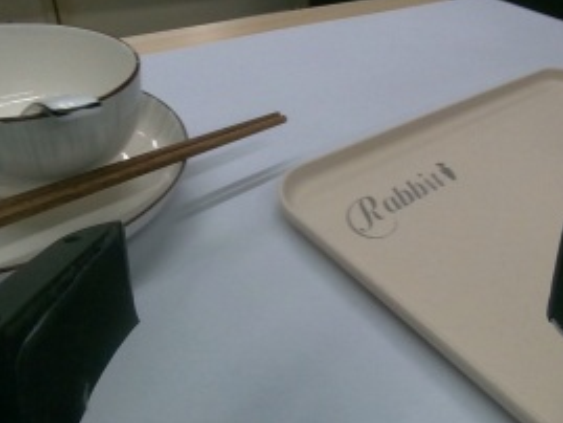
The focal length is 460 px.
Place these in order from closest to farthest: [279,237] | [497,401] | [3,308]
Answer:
1. [3,308]
2. [497,401]
3. [279,237]

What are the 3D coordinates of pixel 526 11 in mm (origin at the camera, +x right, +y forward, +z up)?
(354, 642, 289)

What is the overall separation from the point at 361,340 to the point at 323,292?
30 millimetres

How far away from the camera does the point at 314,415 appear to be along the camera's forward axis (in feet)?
0.567

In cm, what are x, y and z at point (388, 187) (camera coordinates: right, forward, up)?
(6.8, 28.6, 1.5)

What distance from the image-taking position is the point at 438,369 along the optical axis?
19.2cm

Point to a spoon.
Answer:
(63,107)

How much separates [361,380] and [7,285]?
151 millimetres

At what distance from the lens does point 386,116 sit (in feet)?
1.184

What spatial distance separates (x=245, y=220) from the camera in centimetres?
25.5

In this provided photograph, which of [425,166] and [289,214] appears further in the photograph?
[425,166]

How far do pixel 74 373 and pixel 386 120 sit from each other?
12.73 inches

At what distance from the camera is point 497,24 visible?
0.580 meters

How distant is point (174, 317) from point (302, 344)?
57mm

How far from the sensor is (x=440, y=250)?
245 mm

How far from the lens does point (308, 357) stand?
7.56 inches

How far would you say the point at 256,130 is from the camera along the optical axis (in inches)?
10.44

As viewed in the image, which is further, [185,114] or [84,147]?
[185,114]
